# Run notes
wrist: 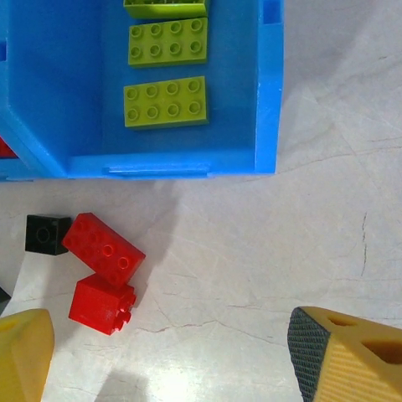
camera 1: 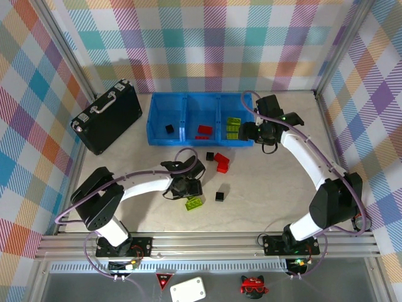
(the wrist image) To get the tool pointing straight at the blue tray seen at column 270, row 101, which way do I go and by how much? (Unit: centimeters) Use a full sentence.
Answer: Lining up the fingers on the blue tray seen at column 270, row 101 means moving them 4.7 cm to the right and 4.7 cm up.
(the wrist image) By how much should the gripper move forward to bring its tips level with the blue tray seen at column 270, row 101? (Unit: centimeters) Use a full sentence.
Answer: The gripper's remaining advance to be level with the blue tray seen at column 270, row 101 is 8.9 cm.
